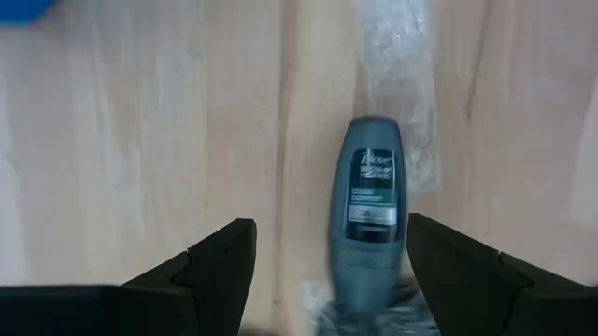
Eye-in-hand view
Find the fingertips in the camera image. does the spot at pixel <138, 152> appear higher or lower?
higher

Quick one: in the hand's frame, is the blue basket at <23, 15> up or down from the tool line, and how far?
up: 82 mm

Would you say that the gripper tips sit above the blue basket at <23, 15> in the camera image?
no

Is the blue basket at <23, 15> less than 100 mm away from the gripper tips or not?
no

